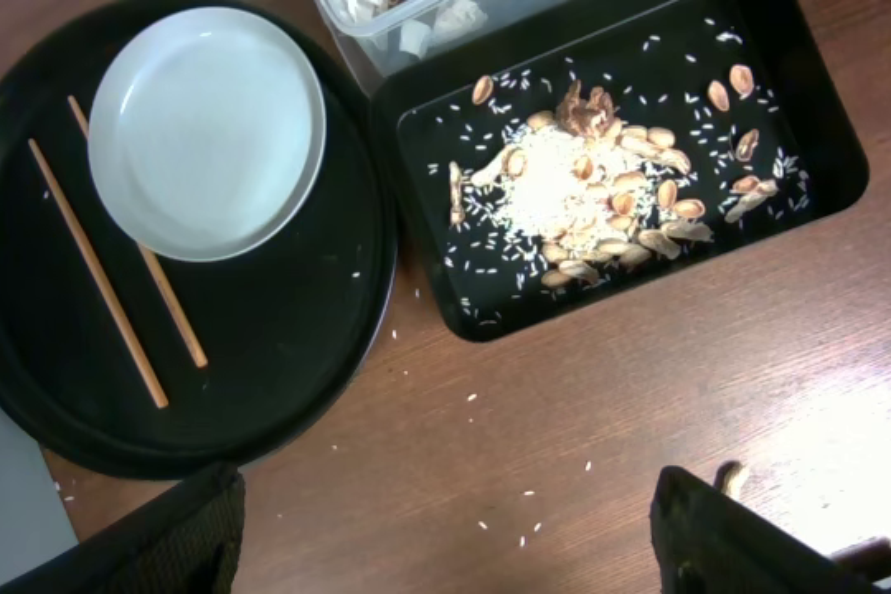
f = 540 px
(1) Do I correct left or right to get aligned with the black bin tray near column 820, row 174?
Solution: right
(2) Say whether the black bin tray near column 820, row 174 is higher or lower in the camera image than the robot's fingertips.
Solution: higher
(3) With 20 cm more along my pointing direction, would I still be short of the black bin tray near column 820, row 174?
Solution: yes
